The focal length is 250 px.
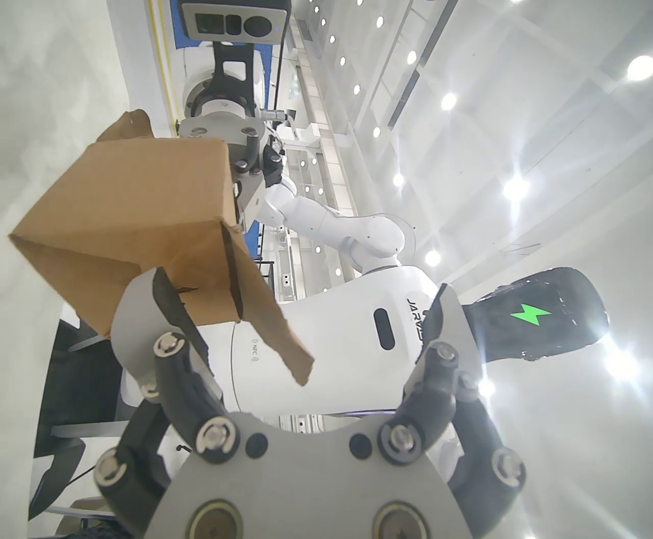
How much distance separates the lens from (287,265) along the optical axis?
223.99 inches

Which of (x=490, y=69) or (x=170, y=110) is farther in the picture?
(x=490, y=69)

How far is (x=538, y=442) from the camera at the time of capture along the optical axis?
3131 mm

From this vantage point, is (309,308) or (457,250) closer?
(309,308)

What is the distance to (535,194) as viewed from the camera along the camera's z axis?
317.8 centimetres

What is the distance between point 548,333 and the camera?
419 millimetres

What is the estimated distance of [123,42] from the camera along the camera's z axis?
1501mm

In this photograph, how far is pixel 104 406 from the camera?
1.772 feet

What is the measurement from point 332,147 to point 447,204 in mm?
3413

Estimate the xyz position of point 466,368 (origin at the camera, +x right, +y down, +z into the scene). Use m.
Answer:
(0.053, 0.032, 0.082)

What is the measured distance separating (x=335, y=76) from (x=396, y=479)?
26.202 feet

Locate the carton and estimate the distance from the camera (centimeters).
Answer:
[133,215], 10.3 centimeters

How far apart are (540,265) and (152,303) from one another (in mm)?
4699

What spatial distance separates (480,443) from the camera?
0.067 m

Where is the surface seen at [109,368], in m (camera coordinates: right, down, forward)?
(-0.488, 0.227, 0.562)

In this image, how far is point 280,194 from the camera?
55.2 centimetres

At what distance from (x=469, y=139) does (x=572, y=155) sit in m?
1.384

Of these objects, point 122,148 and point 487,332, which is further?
point 487,332
